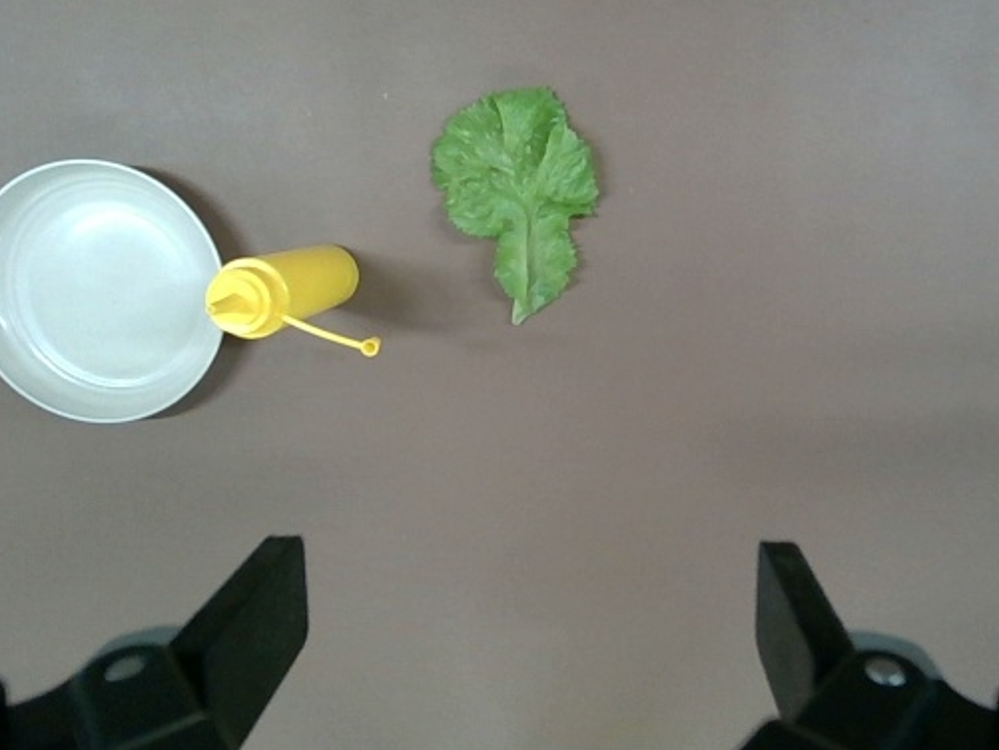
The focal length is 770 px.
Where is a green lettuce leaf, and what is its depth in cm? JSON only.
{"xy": [515, 176], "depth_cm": 56.5}
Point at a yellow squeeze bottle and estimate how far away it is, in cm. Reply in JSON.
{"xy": [262, 294], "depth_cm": 44.2}
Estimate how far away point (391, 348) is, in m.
0.60
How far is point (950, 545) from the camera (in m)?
0.61
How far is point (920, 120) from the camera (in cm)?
56.9
